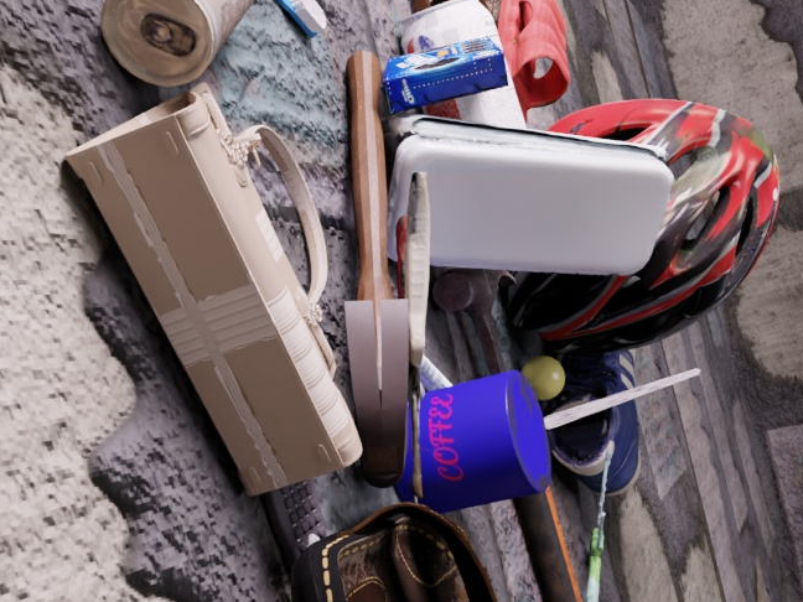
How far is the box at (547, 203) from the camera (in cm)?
83.0
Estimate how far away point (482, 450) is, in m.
0.708
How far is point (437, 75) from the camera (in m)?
0.802
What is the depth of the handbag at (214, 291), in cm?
58.4
